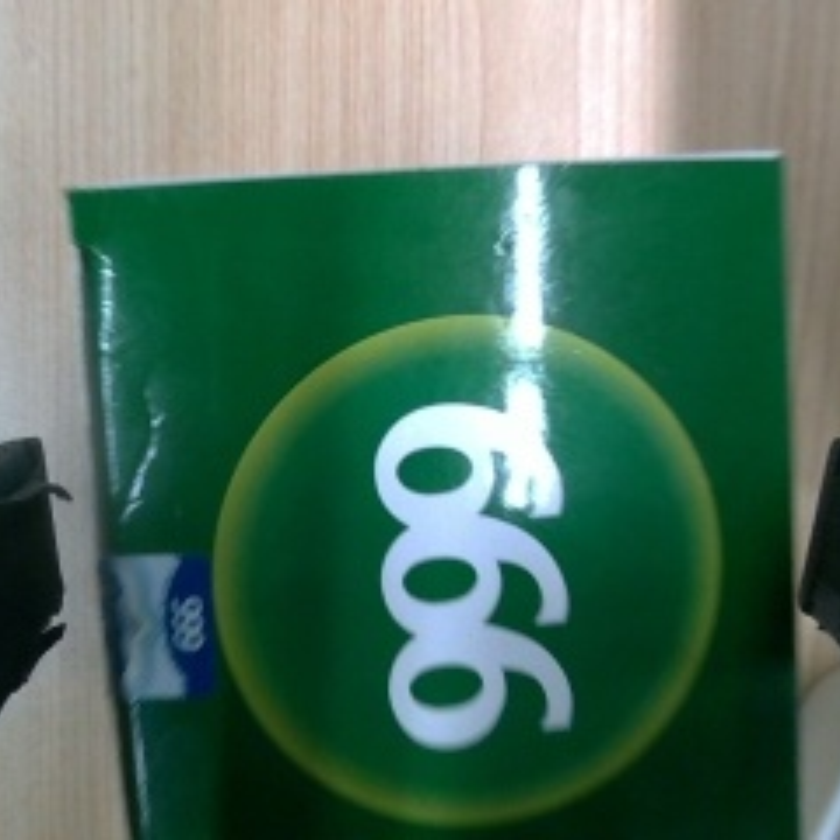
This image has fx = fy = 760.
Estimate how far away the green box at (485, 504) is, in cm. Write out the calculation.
Actual size ≈ 7.3 cm
Opposite edges: (104, 515), (790, 497)
Size in the image = √((790 − 104)² + (515 − 497)²) = 686 px
Depth = focal length × actual size / size in the image = 760 × 7.3 / 686 = 8.1 cm
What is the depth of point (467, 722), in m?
0.081
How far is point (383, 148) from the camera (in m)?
0.152
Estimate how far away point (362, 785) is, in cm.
8.1
